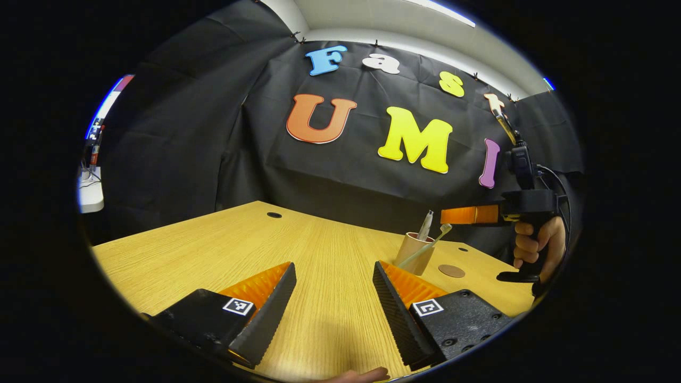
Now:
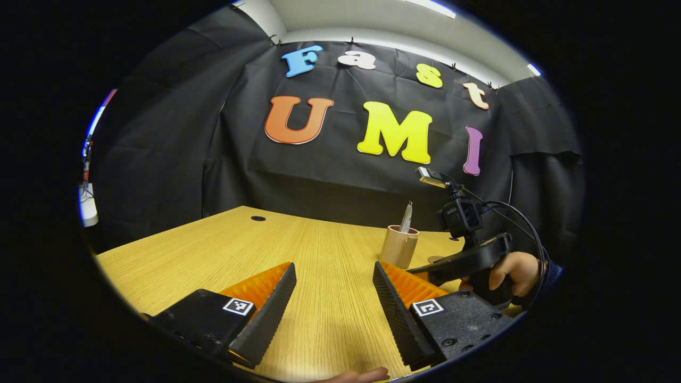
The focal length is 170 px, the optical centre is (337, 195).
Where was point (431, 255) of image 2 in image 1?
[442, 263]
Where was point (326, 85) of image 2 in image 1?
[350, 87]
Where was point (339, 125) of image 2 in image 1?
[361, 128]
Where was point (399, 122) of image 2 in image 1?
[420, 130]
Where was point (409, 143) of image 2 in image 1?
[429, 152]
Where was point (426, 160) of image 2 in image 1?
[444, 170]
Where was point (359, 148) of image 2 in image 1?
[380, 152]
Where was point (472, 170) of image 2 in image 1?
[487, 183]
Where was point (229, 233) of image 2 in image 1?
[245, 229]
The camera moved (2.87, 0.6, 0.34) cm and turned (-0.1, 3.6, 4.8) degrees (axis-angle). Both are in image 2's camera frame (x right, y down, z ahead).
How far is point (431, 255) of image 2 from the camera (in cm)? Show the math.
Match in image 1: (442, 263)
Lens distortion: too large to triangulate
Depth ~ 41.9 cm
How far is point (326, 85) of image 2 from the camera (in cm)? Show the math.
Match in image 1: (350, 87)
Lens distortion: too large to triangulate
Depth ~ 70.6 cm
